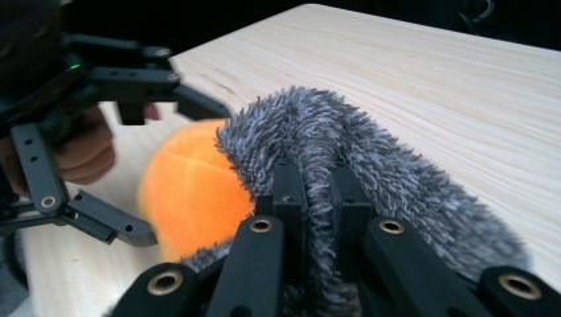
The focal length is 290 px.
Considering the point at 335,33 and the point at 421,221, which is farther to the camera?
the point at 335,33

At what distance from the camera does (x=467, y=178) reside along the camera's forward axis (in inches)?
9.47

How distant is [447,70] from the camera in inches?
14.49

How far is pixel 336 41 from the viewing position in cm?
47.8

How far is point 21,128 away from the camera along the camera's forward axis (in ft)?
0.47

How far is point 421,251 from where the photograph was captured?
2.38 inches

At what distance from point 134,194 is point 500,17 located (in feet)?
6.32

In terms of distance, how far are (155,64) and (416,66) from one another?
33.5cm

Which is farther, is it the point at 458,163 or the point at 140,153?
the point at 140,153

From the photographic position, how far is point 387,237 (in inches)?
2.58

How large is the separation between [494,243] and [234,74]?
406 millimetres

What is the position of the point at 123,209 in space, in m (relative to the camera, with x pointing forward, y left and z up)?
(0.264, 0.144, -0.047)

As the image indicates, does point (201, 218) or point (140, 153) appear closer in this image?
point (201, 218)

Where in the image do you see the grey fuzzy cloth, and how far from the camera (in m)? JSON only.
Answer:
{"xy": [371, 165], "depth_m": 0.107}

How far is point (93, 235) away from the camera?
132 mm

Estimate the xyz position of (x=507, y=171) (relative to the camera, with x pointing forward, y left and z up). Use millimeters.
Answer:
(241, -192, -11)

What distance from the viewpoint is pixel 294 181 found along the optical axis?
0.09 metres

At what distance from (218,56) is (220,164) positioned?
0.42 m
